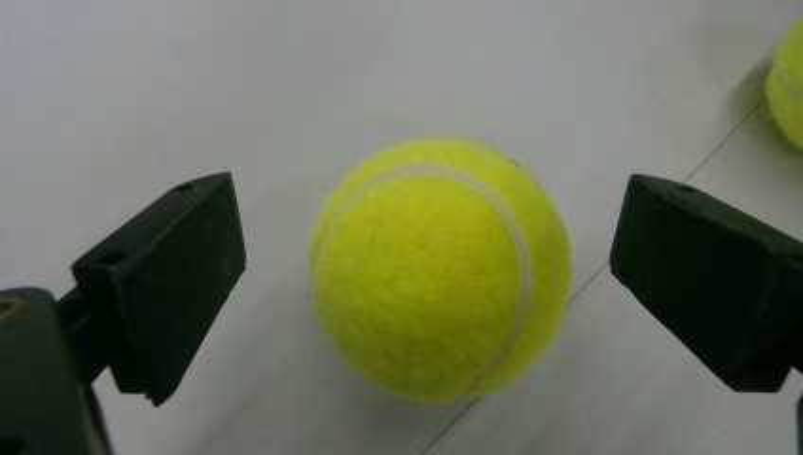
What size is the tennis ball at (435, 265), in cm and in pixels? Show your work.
Actual span: about 5.8 cm
Endpoints: (347, 177), (530, 360)
Span in the image = sqrt((530 - 347)^2 + (360 - 177)^2) = 259 px
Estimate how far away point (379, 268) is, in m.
0.079
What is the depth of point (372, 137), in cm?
14.8
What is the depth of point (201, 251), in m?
0.077
